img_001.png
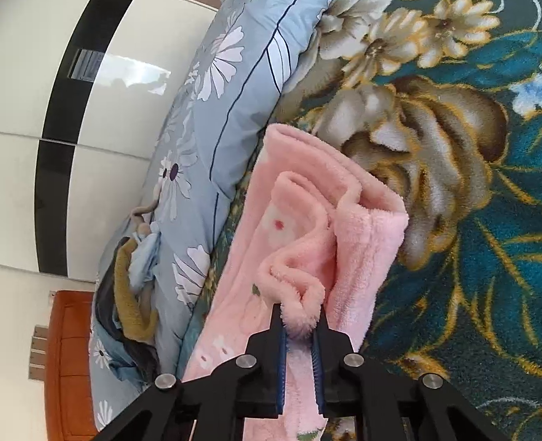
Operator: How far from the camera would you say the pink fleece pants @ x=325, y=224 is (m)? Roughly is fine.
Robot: 0.13 m from the camera.
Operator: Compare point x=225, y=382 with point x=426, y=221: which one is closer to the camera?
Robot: The nearer one is point x=225, y=382.
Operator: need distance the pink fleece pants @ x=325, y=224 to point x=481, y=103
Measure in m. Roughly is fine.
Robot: It's about 0.11 m.
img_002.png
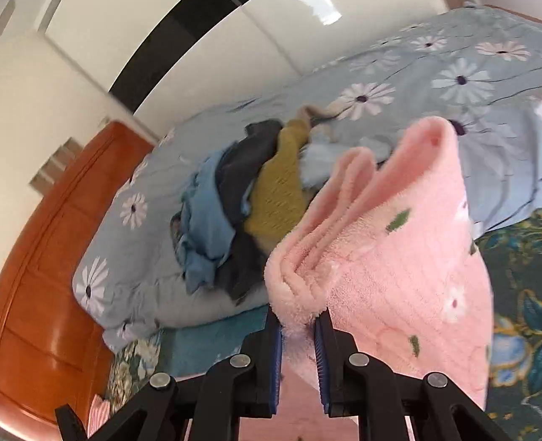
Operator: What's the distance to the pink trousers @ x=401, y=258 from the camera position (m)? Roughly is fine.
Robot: It's roughly 0.12 m from the lens.
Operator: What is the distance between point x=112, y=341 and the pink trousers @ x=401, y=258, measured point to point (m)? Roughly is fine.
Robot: Close to 1.00 m.
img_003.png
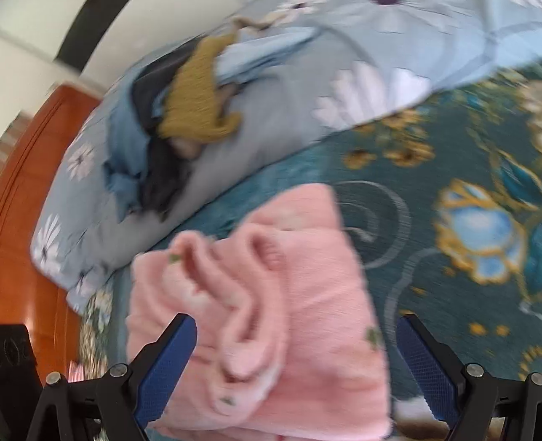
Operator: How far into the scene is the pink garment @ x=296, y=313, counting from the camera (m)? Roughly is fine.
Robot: 0.17 m.
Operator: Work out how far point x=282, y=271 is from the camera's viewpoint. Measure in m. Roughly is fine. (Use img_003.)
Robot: Approximately 0.18 m.
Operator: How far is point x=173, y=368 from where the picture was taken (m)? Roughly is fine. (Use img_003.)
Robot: I'd estimate 0.08 m.
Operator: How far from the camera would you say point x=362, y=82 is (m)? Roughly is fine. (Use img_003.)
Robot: Roughly 0.22 m.
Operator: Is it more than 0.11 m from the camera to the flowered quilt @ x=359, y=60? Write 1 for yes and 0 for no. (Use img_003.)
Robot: 1
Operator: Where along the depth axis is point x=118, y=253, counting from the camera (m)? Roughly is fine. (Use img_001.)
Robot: Approximately 0.56 m.
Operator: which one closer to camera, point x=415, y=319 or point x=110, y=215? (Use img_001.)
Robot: Point x=415, y=319 is nearer.
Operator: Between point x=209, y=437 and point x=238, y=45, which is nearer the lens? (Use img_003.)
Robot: point x=209, y=437
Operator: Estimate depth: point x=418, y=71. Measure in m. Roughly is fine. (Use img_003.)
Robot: About 0.19 m from the camera.
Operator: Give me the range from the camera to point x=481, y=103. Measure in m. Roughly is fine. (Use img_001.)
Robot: Somewhere near 0.09 m.
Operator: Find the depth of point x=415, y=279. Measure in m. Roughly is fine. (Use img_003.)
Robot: Depth: 0.16 m.
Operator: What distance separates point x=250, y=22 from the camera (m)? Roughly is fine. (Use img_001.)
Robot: 0.25 m, roughly.
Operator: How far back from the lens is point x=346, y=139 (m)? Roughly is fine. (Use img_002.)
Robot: I'd estimate 0.52 m.
